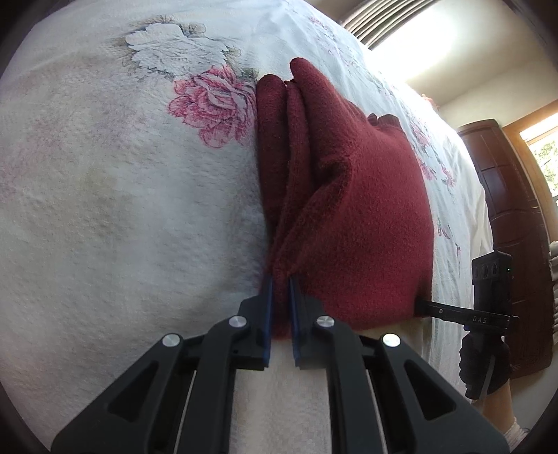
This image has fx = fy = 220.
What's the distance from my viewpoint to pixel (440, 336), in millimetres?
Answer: 252 millimetres, roughly.
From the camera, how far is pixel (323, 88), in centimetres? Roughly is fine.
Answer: The camera is 14 centimetres from pixel (323, 88).
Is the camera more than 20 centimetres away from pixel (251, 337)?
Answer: no
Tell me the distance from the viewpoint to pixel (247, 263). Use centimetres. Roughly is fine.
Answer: I'd say 12 centimetres.
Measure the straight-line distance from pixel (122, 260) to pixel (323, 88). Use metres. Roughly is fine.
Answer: Looks like 0.18 metres.
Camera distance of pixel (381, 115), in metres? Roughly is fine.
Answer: It's roughly 0.44 metres from the lens.
